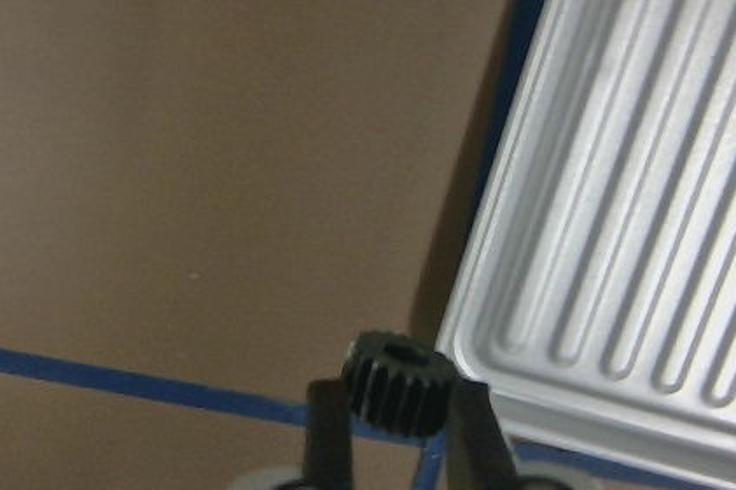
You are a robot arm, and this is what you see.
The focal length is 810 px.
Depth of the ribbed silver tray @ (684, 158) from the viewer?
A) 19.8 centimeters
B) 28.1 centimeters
B

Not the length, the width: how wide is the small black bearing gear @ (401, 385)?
2.0 centimeters

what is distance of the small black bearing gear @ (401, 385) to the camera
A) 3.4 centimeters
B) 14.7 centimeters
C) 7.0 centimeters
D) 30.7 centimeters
B

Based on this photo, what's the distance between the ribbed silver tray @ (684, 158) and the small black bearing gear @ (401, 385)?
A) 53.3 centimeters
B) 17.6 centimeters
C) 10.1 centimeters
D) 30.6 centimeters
B

